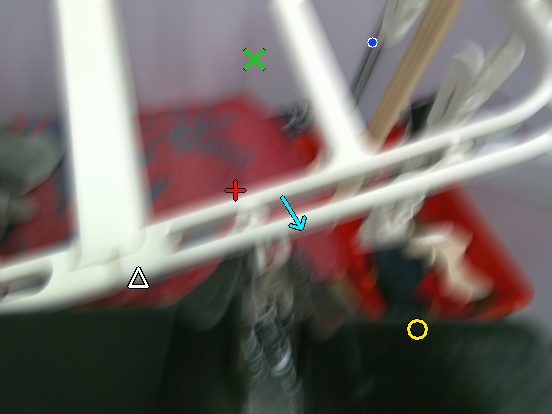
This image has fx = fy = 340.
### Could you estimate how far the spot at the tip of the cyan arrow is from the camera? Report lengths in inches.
4

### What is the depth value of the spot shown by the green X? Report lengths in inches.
27

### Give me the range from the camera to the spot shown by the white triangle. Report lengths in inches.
4

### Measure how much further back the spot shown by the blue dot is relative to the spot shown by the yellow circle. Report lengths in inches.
29

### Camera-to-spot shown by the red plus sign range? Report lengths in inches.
19

